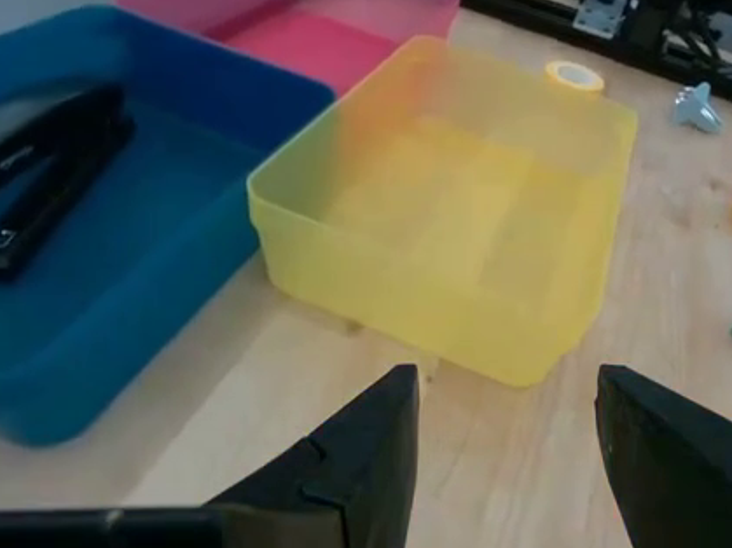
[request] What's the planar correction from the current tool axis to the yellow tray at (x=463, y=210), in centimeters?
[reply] left 0.1 centimeters / down 3.4 centimeters
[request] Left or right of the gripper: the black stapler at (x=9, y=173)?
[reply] left
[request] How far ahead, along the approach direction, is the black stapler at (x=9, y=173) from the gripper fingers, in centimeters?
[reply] 18.3 centimeters
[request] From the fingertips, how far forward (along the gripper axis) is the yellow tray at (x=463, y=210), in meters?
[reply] 0.305 meters
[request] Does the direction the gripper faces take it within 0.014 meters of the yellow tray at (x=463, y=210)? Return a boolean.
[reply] false
